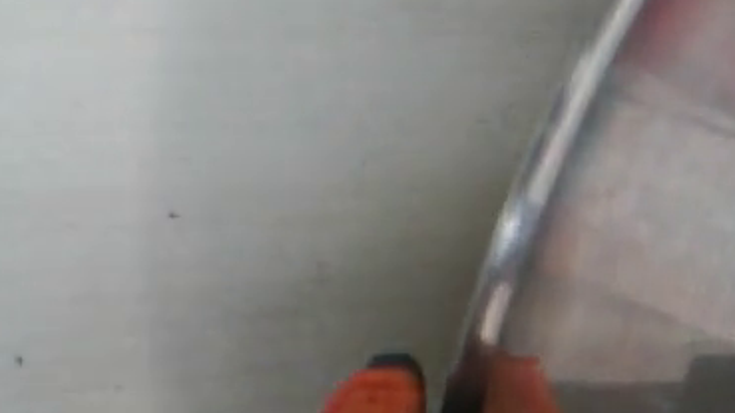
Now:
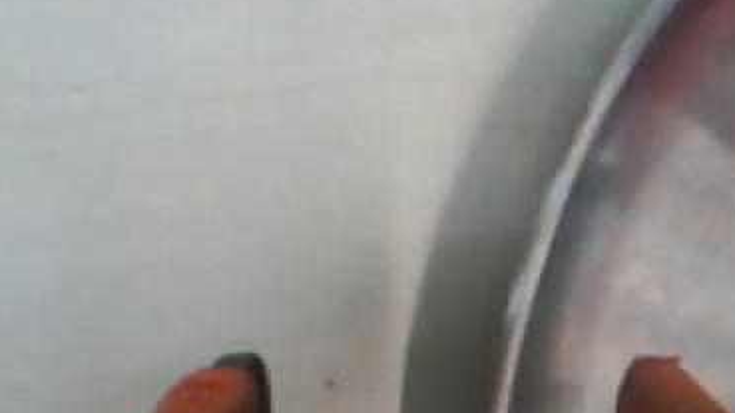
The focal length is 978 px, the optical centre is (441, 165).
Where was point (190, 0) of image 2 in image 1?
out of view
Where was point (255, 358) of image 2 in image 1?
on the gripper
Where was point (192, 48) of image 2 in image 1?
out of view
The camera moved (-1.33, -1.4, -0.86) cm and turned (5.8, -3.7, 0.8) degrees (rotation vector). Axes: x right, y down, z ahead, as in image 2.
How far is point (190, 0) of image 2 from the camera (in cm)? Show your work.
In image 1: out of view, so can't triangulate
Depth ≈ 14.4 cm
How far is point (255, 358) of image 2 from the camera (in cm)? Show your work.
In image 1: it moves with the camera, so can't triangulate
Depth ≈ 11.2 cm
